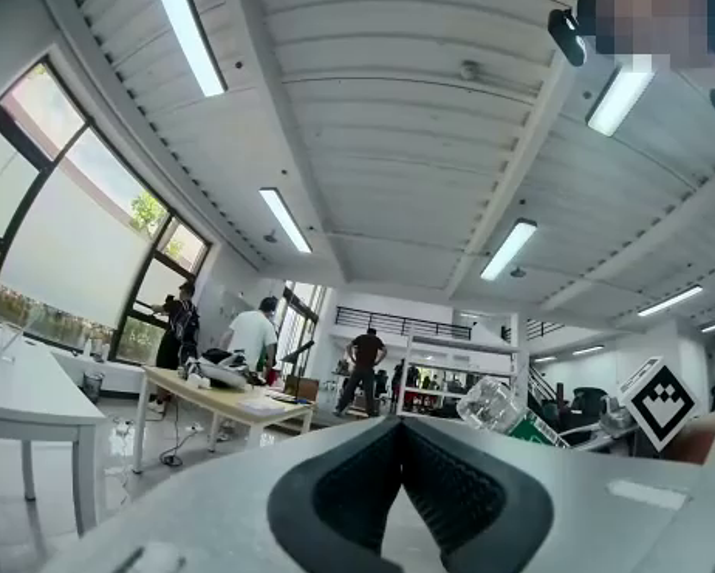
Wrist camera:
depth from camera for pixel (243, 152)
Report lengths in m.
2.195 metres
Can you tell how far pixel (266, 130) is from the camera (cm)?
190.3 centimetres
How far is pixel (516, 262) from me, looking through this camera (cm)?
275.0 centimetres
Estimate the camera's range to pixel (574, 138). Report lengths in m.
1.134 metres
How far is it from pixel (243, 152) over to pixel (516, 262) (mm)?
3553 millimetres
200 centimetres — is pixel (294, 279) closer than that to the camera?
No
